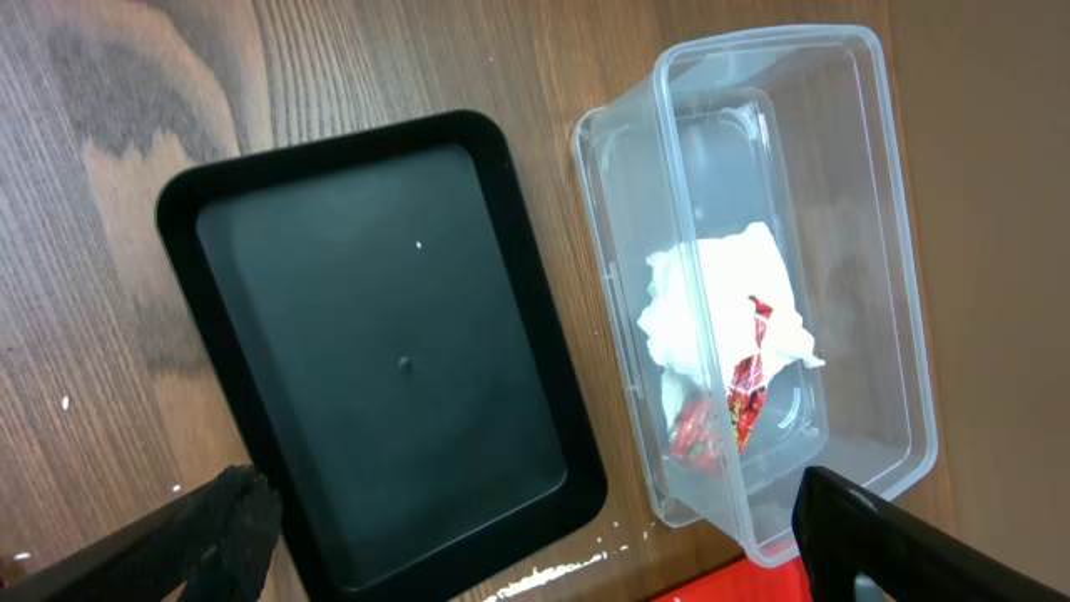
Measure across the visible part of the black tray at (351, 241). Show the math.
Actual size ≈ 19.4 cm
Edge pixels: (231, 409), (555, 313)
Size in pixels = √((555 − 231)² + (409 − 313)²) = 338 px
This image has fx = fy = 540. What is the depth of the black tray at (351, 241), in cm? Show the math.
Depth = focal length × actual size / size in pixels = 540 × 19.4 / 338 = 31.0 cm
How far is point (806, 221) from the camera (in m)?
0.439
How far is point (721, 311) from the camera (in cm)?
39.8
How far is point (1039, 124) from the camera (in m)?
0.438
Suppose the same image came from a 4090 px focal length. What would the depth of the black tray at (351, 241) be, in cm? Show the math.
Depth = focal length × actual size / size in pixels = 4090 × 19.4 / 338 = 234.8 cm
